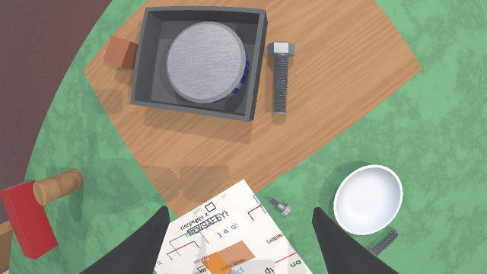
Give the straight-line distance between the bolt near 281,206 and the tool tip. (in m) Leave out the unit. 0.120
Quick one: is the bolt near 384,243 leftward of the tool tip? no
I need to line up with the cylinder near 58,186. How far sideways? (in m) left by 0.260
Give the fingertip-relative position of the tray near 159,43, gripper frame. (in m) left by 0.100, up by 0.122 and forward by 0.161
For pixel 158,202, what's the left/right correction for the gripper? (in m) left by 0.111
